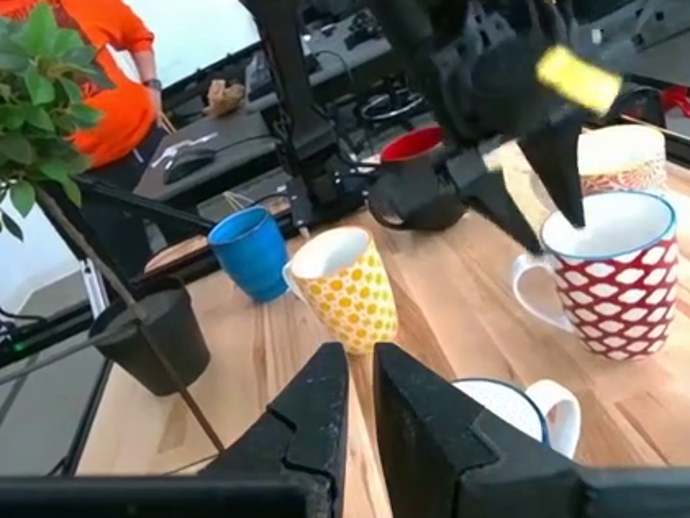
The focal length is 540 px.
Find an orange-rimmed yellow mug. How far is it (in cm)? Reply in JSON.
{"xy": [366, 312], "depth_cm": 49.8}
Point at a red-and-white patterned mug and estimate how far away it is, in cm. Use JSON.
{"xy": [610, 261], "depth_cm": 34.5}
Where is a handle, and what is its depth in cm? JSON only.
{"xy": [553, 397], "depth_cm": 29.0}
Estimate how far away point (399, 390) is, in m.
0.083
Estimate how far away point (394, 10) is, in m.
0.317
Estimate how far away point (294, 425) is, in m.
0.070
